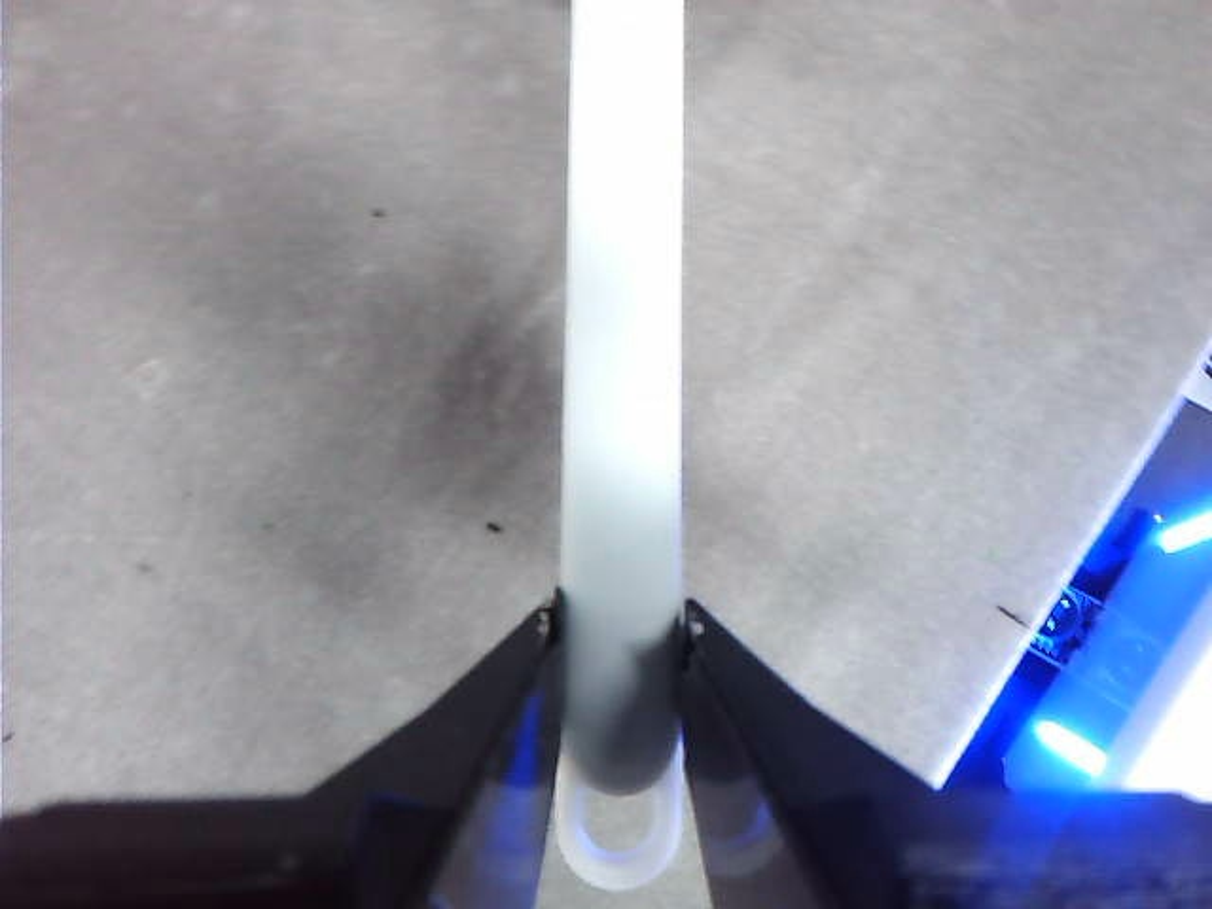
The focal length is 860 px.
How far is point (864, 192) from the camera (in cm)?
27.5
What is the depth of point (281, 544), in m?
0.288
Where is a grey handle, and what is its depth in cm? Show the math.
Location: (622, 379)
Endpoints: (562, 445), (680, 446)
Size in the image = sqrt((680 - 562)^2 + (446 - 445)^2) = 118 px
Real size ≈ 1.6 cm
Depth = focal length * real size / size in the image = 860 * 1.6 / 118 = 11.7 cm
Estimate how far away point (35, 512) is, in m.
0.305
